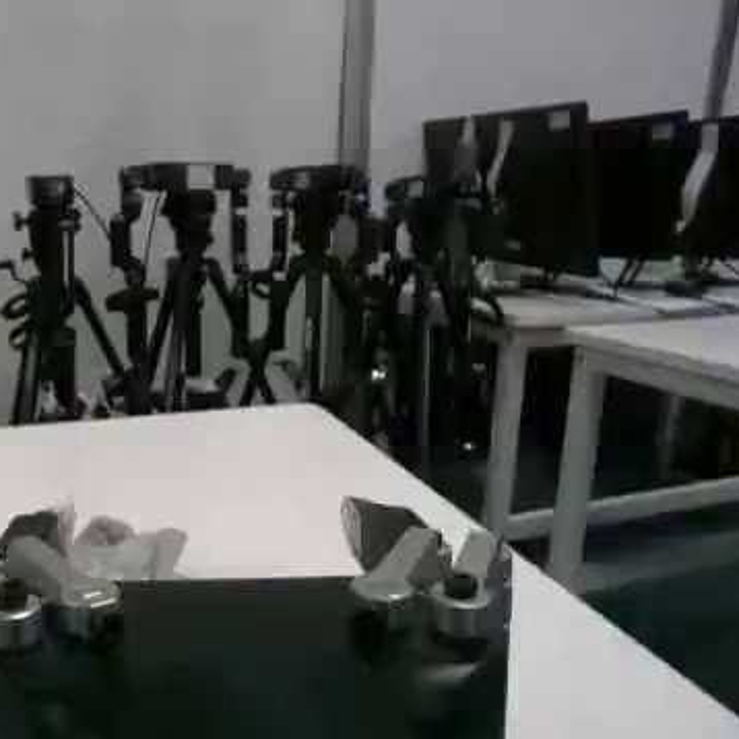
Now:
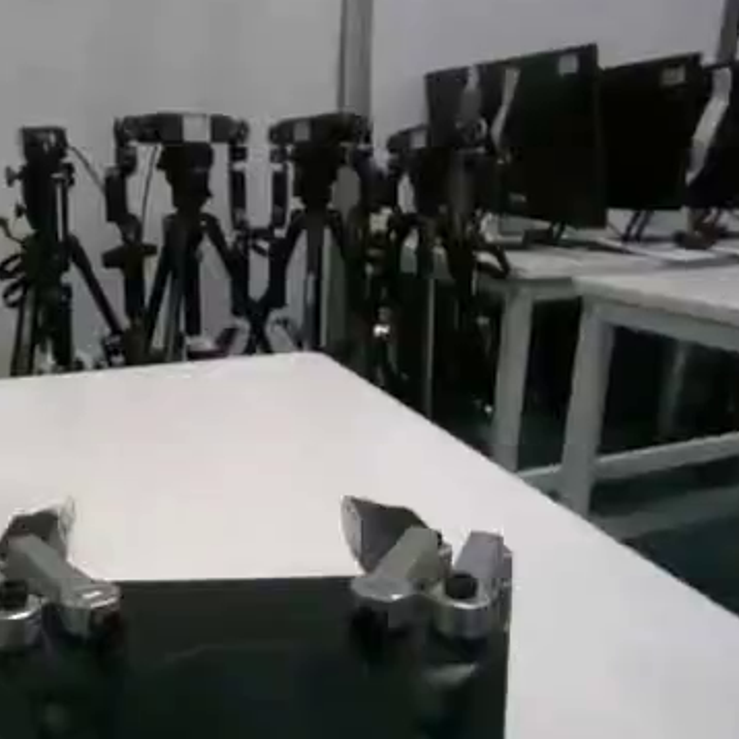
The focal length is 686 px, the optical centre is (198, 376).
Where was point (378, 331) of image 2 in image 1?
[375, 376]
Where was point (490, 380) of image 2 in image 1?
[486, 424]
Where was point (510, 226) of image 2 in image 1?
[506, 271]
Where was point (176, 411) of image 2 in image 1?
[174, 462]
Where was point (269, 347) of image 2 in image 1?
[268, 388]
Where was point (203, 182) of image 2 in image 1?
[205, 228]
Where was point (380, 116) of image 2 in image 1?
[378, 165]
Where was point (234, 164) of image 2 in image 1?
[236, 210]
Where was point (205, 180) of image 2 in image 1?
[207, 226]
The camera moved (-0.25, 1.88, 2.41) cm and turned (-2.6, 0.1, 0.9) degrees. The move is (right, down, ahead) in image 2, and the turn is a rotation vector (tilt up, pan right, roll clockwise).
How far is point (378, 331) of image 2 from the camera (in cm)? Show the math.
Same point in image 1: (375, 376)
Lens distortion: small
Corrected for the turn = (375, 376) rotated by (2.6, -0.1, -0.9) degrees = (374, 342)
Disparity in y = 342 - 331 = 11 px
Pixels from centre = 342 - 376 = -34 px
Depth = (focal length * move down - pixels from centre * move ahead) / disparity = (686 * 1.88 - (-34) * 2.41) / 11 = (1289.68 - (-81.94)) / 11 = 1371.62 / 11 = 124.7 cm
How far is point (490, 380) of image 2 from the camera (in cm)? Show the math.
Same point in image 1: (486, 424)
Lens distortion: small
Corrected for the turn = (486, 424) rotated by (2.6, -0.1, -0.9) degrees = (484, 388)
Disparity in y = 388 - 380 = 8 px, too small to triangulate
Depth ≈ 145.2 cm
